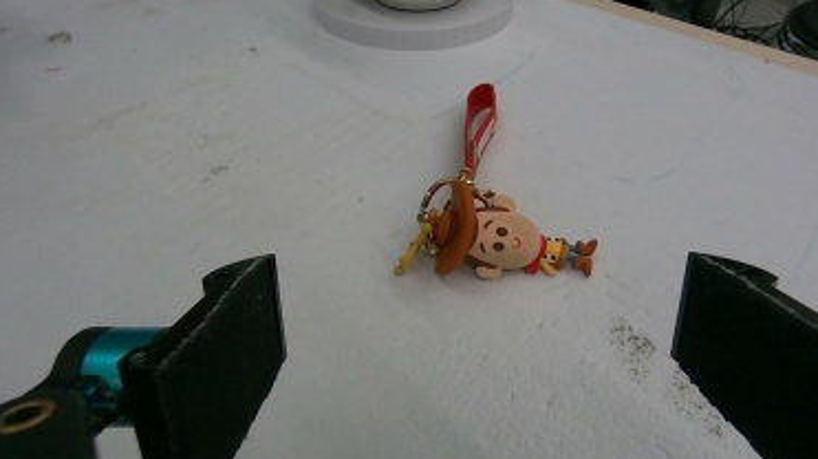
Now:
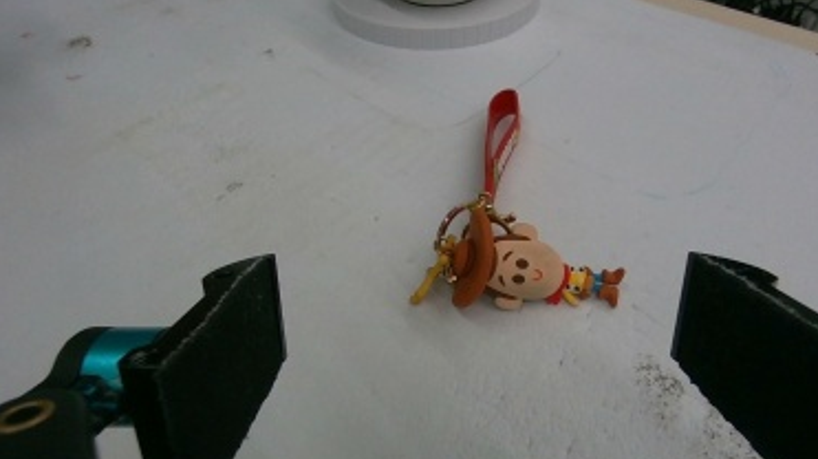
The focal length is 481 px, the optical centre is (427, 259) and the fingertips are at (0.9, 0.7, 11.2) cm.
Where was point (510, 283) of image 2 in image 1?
[490, 251]
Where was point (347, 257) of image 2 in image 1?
[331, 233]
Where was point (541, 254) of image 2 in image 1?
[519, 224]
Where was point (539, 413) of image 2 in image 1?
[520, 371]
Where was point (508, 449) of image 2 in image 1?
[490, 404]
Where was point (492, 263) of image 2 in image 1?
[473, 233]
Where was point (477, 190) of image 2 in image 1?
[457, 169]
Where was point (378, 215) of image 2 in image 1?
[362, 195]
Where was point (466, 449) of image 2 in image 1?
[451, 405]
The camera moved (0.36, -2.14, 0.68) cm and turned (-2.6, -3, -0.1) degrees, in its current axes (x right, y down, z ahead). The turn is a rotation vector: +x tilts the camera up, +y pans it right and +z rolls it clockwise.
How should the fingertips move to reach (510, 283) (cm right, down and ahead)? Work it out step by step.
Match in image 1: (490, 251)
Lens distortion: small
Corrected for the turn = (490, 251) rotated by (2.6, 3, 0.1) degrees = (516, 229)
Shift in y = 229 - 283 = -54 px
Pixels from centre = 229 - 259 = -30 px
Depth = (focal length * move down - pixels from centre * move ahead) / shift = (481 * (-2.14) - (-30) * 0.68) / (-54) = (-1029.34 - (-20.4)) / (-54) = -1008.94 / (-54) = 18.7 cm
Right of the camera = (x - centre x) * depth / focal length = (510 - 427) * 18.7 / 481 = 3.2 cm
Down from the camera = (y - centre y) * depth / focal length = (283 - 259) * 18.7 / 481 = 0.9 cm
From the fingertips = (right, down, depth) - fingertips = (3.2, 0.9, 18.7) - (0.9, 0.7, 11.2) = (2.3, 0.2, 7.5) cm
If I closed now, would that point be between the fingertips? no
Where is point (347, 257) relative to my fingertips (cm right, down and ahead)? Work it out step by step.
Match in image 1: (331, 233)
Lens distortion: small
Corrected for the turn = (331, 233) rotated by (2.6, 3, 0.1) degrees = (357, 211)
Shift in y = 211 - 257 = -46 px
Pixels from centre = 211 - 259 = -48 px
Depth = (focal length * move down - pixels from centre * move ahead) / shift = (481 * (-2.14) - (-48) * 0.68) / (-46) = (-1029.34 - (-32.64)) / (-46) = -996.7 / (-46) = 21.7 cm
Right of the camera = (x - centre x) * depth / focal length = (347 - 427) * 21.7 / 481 = -3.6 cm
Down from the camera = (y - centre y) * depth / focal length = (257 - 259) * 21.7 / 481 = -0.1 cm
From the fingertips = (right, down, depth) - fingertips = (-3.6, -0.1, 21.7) - (0.9, 0.7, 11.2) = (-4.5, -0.8, 10.5) cm
If I closed now, would that point be between the fingertips? no
